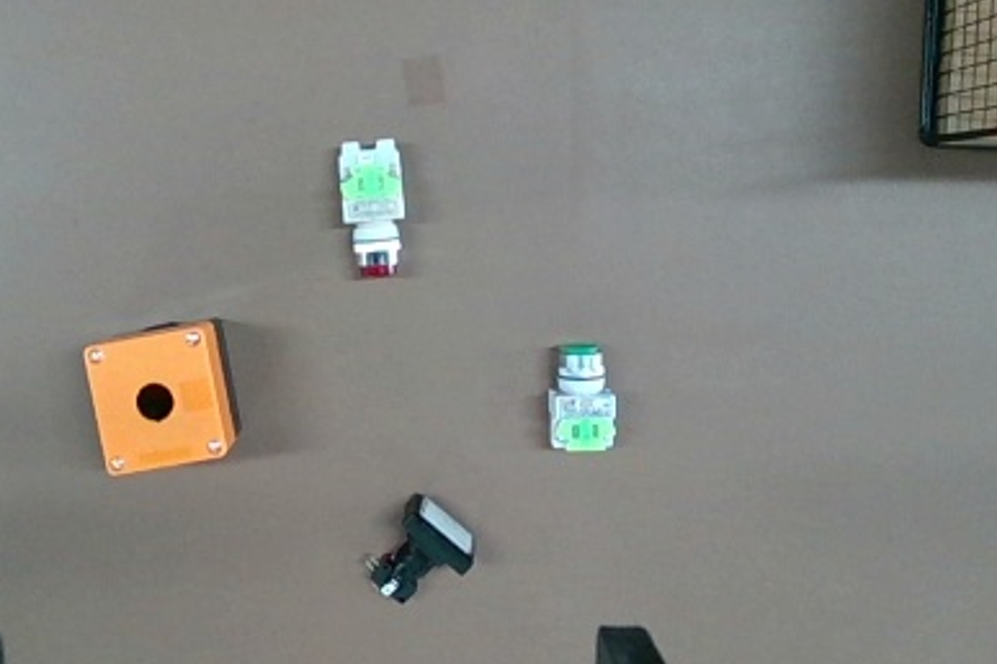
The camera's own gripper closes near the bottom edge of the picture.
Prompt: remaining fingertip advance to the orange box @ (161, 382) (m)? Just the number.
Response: 0.41

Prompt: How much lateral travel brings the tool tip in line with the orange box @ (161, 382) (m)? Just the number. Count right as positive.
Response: -0.11

